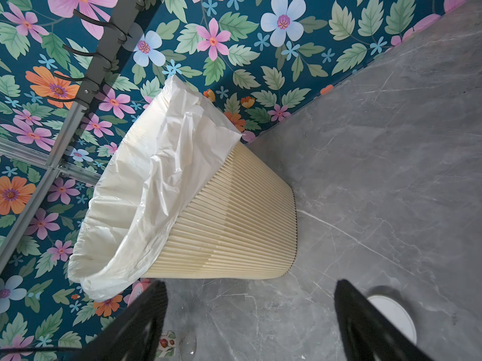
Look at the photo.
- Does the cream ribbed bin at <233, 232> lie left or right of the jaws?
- Easy: left.
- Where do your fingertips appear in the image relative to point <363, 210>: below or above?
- In the image, the fingertips are below point <363, 210>.
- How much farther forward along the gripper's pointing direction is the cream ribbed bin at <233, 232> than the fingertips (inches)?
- Roughly 5.8in ahead of the tips.
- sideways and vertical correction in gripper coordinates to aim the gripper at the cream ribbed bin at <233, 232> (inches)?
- You'd move 0.6in left and 3.8in down.
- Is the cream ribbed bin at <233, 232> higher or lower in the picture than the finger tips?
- The cream ribbed bin at <233, 232> is higher in the picture.
